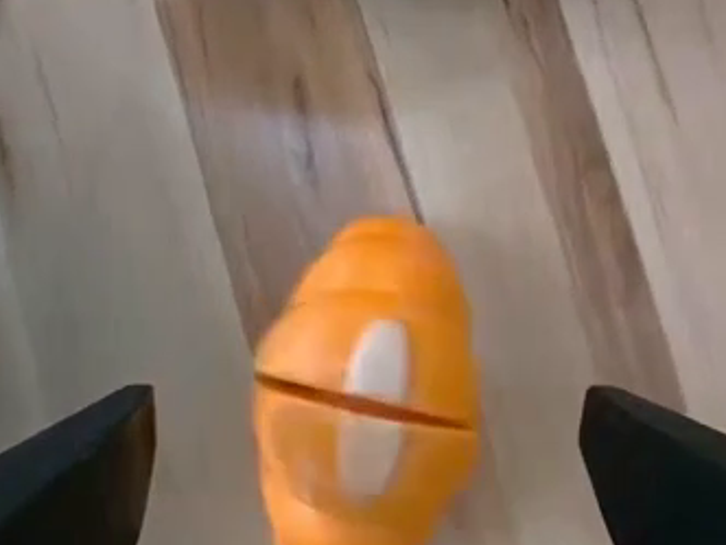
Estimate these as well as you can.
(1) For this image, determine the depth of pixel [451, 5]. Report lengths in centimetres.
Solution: approximately 16.2 cm
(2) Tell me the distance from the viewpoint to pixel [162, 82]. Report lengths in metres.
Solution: approximately 0.154 m
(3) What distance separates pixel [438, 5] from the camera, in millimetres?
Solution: approximately 162 mm
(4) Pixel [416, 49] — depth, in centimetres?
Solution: approximately 16.0 cm
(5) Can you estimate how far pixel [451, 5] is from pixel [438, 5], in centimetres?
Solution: approximately 0.3 cm
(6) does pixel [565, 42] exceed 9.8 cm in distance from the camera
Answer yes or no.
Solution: yes
